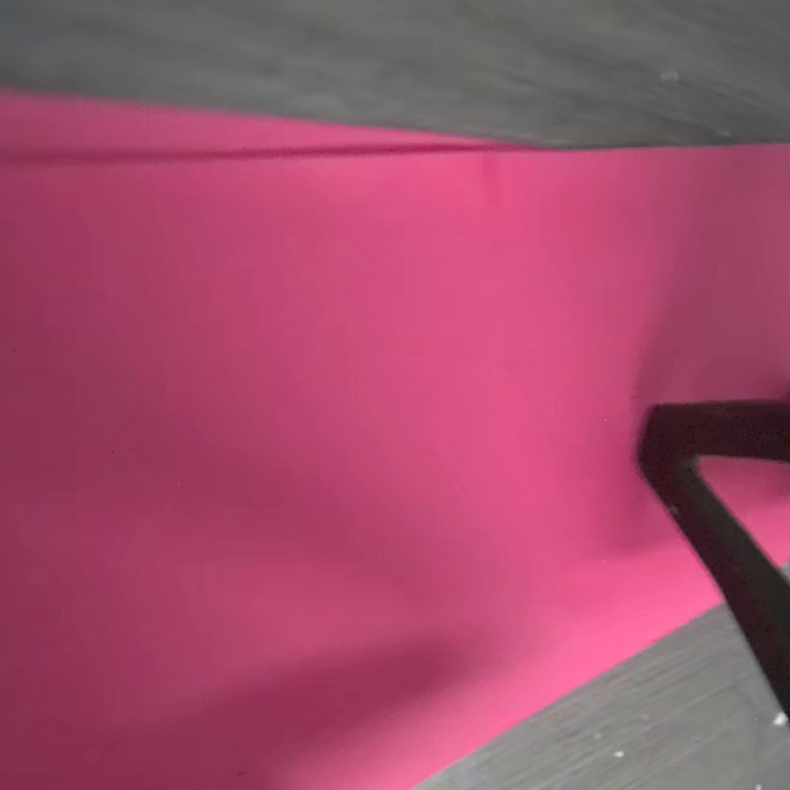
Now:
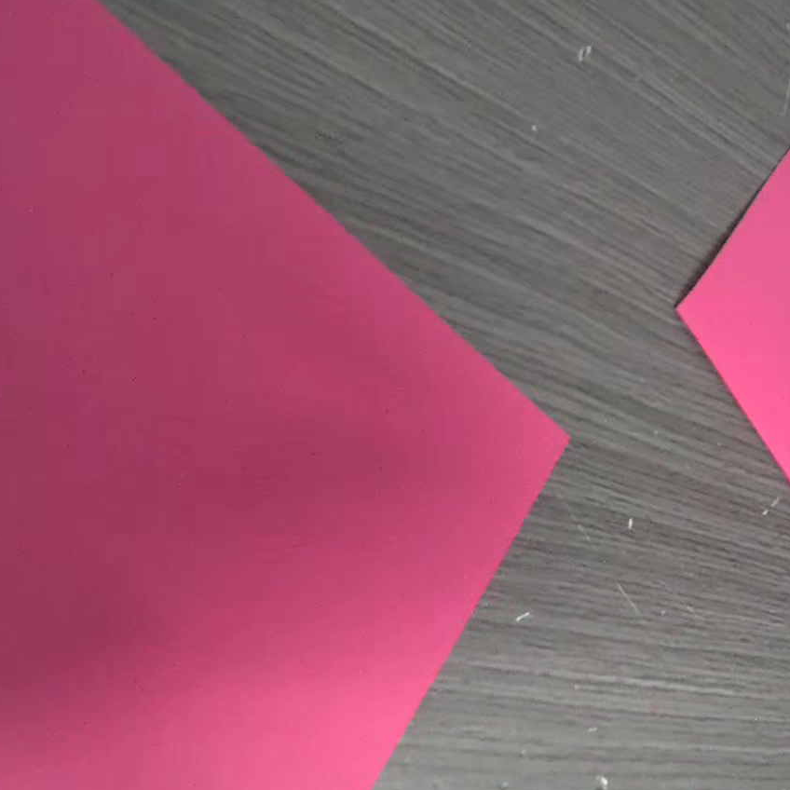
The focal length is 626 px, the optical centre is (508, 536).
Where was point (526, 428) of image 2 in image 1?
out of view
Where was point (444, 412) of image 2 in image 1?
out of view
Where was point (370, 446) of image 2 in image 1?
out of view
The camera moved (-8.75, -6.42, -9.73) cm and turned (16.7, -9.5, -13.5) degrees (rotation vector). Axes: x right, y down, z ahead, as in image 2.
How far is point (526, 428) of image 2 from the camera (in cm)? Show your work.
Same point in image 1: out of view, so can't triangulate
Depth by eye: about 16.7 cm
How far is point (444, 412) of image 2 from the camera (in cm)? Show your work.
Same point in image 1: out of view, so can't triangulate
Depth by eye: about 15.6 cm
